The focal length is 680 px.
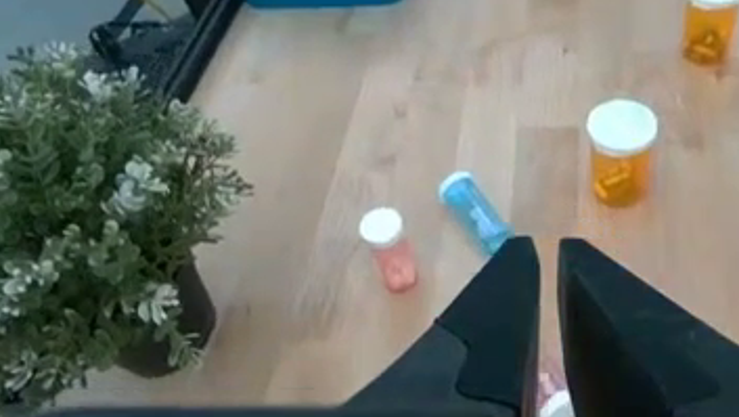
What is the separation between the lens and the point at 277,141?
57.8cm

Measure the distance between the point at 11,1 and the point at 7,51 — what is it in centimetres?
30.2

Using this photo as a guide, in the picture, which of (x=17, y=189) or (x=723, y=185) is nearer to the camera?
(x=17, y=189)

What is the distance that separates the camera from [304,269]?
1.615 ft

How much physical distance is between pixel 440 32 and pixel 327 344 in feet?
1.03

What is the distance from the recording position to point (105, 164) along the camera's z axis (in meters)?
0.34

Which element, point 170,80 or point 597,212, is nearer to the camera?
point 597,212

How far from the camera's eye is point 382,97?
582 millimetres

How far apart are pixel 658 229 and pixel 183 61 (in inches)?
17.52

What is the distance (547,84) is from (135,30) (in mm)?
903

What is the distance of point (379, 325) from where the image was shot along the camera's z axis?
0.45m

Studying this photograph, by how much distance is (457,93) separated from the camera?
0.56 m

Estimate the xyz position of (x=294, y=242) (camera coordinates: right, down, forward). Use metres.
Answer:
(-0.052, 0.023, 0.509)

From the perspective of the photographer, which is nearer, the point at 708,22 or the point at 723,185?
the point at 723,185

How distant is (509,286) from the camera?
3.38 inches

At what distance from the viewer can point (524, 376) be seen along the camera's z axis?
0.07 metres

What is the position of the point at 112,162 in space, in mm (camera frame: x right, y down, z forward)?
(-120, -23, 345)

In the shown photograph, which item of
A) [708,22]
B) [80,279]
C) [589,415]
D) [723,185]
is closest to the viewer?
[589,415]

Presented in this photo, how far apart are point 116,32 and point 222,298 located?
0.89 m

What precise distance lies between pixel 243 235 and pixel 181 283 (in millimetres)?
103

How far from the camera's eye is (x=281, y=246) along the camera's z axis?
509 millimetres

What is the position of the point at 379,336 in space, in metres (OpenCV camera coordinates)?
(0.009, 0.081, 0.444)

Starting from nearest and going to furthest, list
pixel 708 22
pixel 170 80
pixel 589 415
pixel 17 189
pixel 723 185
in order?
pixel 589 415, pixel 17 189, pixel 723 185, pixel 708 22, pixel 170 80
